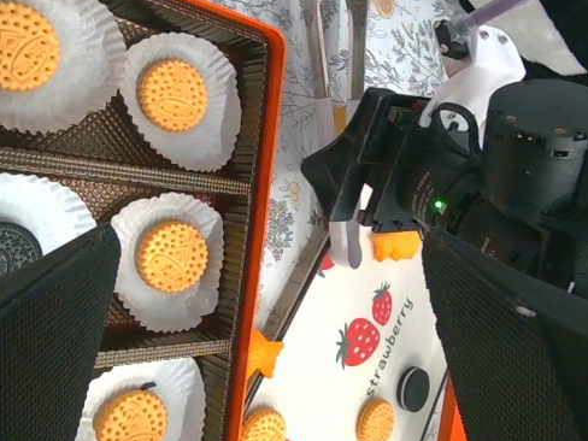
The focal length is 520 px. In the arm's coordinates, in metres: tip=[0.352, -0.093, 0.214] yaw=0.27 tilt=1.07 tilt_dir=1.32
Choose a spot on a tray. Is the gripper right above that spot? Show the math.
Tray: pixel (101, 140)
Spot straight below the gripper: (48, 201)
Gap right in the picture ~ 0.036 m
Gap up in the picture ~ 0.036 m
Picture right, in the arm's axes = (cos(yaw), sin(yaw)) = (cos(0.27), sin(0.27)) = (0.964, 0.267)
Picture up, in the arm's axes = (-sin(yaw), cos(yaw)) = (-0.267, 0.964)
Move = gap right * picture right + gap up * picture up = 0.036 * (0.964, 0.267) + 0.036 * (-0.267, 0.964) = (0.025, 0.044) m
Goal = tip + move = (0.352, -0.093) + (0.025, 0.044) = (0.377, -0.049) m
Length of the move = sqrt(0.025**2 + 0.044**2) = 0.051 m
Lined up (within 0.02 m)? 0.051 >= 0.02, so no
